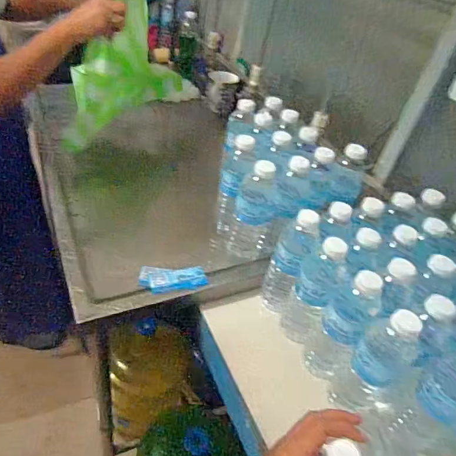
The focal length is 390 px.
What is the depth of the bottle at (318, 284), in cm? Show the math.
Endpoints: (341, 239), (287, 337)
Real size ≈ 17.6 cm
Size in the image = sqrt((341 - 287)^2 + (337 - 239)^2) = 112 px
Depth = focal length * real size / size in the image = 390 * 17.6 / 112 = 61.3 cm
